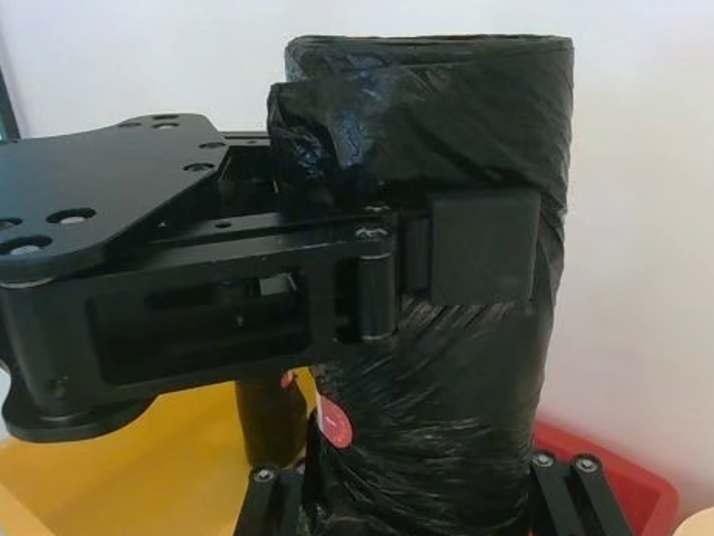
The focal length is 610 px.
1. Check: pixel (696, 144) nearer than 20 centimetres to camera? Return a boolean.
false
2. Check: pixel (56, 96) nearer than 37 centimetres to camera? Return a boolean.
false
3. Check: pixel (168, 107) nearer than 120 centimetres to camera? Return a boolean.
true
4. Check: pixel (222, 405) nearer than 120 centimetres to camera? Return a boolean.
true
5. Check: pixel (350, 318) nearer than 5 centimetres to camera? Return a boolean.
false
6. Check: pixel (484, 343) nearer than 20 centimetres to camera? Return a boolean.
true
